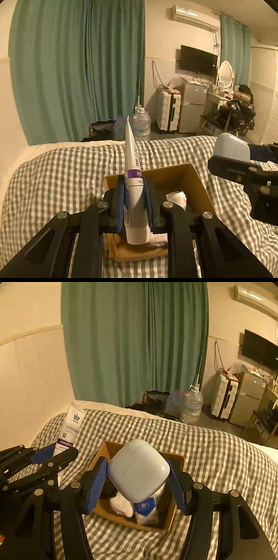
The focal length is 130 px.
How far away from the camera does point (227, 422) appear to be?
1673 mm

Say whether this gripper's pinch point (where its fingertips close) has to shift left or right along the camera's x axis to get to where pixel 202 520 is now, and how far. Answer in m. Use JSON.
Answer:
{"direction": "right", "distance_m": 0.032}

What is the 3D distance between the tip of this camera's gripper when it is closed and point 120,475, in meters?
0.03

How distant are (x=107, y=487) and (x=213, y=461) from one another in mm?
309

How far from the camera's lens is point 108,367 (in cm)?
119.3

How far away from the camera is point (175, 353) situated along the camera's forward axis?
1.82m

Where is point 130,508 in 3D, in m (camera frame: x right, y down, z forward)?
(-0.020, 0.211, 0.269)

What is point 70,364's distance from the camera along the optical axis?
0.77 metres

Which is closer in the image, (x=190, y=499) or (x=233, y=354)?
(x=190, y=499)

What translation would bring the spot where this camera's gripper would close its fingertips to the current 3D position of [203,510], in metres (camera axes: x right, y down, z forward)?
(0.035, 0.004, -0.078)

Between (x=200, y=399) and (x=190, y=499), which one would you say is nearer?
(x=190, y=499)

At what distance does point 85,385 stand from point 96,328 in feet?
1.66

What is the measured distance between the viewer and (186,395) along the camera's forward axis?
5.217 ft

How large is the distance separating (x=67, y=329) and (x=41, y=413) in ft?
1.89

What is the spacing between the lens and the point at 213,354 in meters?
1.59

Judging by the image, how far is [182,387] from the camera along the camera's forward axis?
2.07 m

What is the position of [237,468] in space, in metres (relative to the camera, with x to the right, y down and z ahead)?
(0.291, 0.137, 0.293)

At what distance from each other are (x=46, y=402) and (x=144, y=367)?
1619 millimetres

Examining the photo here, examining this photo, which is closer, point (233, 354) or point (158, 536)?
point (158, 536)

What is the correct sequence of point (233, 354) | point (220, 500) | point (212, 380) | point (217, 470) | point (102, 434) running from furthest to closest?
point (212, 380) > point (233, 354) > point (102, 434) > point (217, 470) > point (220, 500)

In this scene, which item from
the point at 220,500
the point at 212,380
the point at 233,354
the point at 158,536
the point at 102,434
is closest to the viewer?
the point at 220,500

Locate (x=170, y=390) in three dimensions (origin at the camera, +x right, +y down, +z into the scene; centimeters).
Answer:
(53.9, -52.9, 221.5)

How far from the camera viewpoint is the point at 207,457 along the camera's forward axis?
35.7 cm

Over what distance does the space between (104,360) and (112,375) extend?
0.22m

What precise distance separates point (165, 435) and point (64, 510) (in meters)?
0.43

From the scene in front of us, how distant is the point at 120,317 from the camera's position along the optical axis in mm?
1056

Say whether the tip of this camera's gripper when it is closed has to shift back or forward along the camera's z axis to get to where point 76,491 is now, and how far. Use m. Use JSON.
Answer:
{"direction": "back", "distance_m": 0.064}
